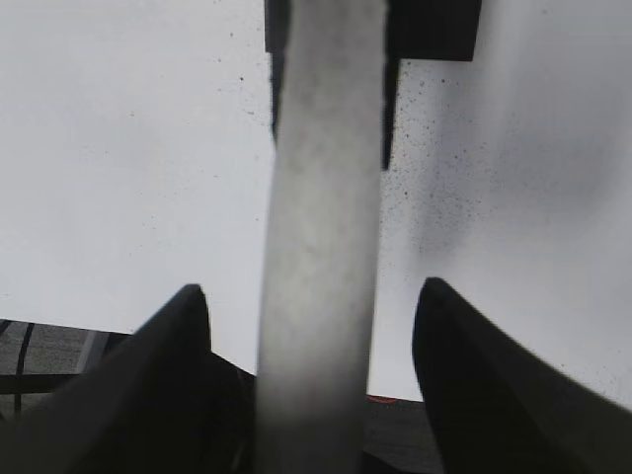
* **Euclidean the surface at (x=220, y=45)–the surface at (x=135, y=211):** 9.3 cm
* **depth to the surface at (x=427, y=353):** 10.9 cm
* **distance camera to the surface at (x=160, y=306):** 26.5 cm
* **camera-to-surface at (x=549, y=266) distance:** 22.0 cm
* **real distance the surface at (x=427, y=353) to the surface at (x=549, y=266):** 13.8 cm
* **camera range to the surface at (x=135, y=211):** 23.7 cm
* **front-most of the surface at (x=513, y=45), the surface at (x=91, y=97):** The surface at (x=513, y=45)
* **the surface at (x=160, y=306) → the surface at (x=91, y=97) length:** 11.5 cm
